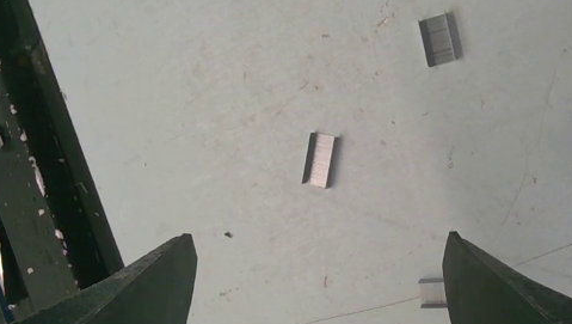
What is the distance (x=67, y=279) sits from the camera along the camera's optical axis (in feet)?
1.035

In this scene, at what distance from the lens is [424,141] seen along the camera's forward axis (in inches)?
9.47

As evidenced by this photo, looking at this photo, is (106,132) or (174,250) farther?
(106,132)

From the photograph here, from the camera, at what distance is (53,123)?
324 millimetres

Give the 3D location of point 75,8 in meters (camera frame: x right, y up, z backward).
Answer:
(-0.119, 0.087, -0.306)

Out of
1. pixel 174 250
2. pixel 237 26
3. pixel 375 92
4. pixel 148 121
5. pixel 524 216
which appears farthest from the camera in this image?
pixel 148 121

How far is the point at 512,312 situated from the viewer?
91 millimetres

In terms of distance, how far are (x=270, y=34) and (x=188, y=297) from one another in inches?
6.32

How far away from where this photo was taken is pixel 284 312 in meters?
0.270

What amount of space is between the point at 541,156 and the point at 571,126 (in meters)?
0.018

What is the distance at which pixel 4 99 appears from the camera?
326 millimetres

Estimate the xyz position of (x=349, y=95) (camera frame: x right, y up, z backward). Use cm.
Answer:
(3.1, 3.2, -25.2)

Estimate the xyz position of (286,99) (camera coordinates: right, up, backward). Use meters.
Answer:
(0.000, 0.031, -0.264)

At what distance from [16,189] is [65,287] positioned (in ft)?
0.222

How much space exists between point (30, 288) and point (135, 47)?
163 millimetres

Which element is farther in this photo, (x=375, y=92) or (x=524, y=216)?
(x=375, y=92)

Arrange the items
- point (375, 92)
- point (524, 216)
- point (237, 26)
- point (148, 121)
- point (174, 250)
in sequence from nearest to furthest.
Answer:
point (174, 250) → point (524, 216) → point (375, 92) → point (237, 26) → point (148, 121)

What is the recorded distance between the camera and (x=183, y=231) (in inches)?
11.36

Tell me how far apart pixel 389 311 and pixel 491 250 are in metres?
0.058

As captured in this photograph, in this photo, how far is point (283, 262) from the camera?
269 millimetres

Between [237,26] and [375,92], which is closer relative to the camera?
[375,92]

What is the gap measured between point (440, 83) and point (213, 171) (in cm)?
12.6

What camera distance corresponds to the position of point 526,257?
227mm
